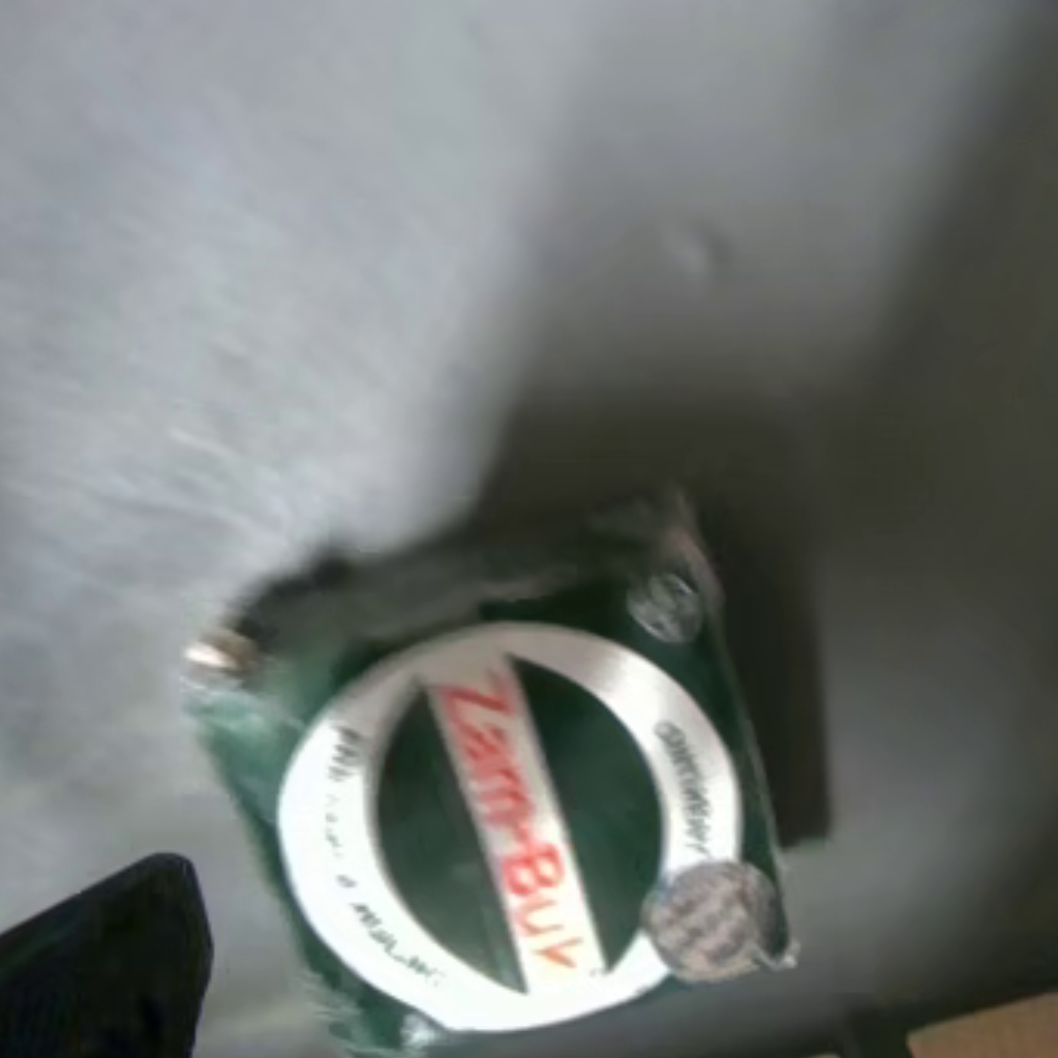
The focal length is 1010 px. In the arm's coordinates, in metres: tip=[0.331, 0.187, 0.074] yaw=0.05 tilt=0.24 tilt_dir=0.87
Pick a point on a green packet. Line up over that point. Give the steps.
Green packet: at (510, 811)
Where the gripper would land: (635, 775)
Gap right in the image ≈ -0.015 m
Gap up in the image ≈ -0.003 m
Image right, in the arm's axes = (cos(yaw), sin(yaw)) = (cos(0.05), sin(0.05)) = (0.999, 0.050)
Image up, in the arm's axes = (-sin(yaw), cos(yaw)) = (-0.050, 0.999)
Move = gap right * image right + gap up * image up = -0.015 * (0.999, 0.050) + (-0.003) * (-0.050, 0.999) = (-0.015, -0.004) m
Goal = tip + move = (0.331, 0.187) + (-0.015, -0.004) = (0.316, 0.183) m
Distance to move = sqrt((-0.015)^2 + (-0.004)^2) = 0.016 m
Lined up before moving (within 0.02 m)? 0.016 < 0.02, so yes
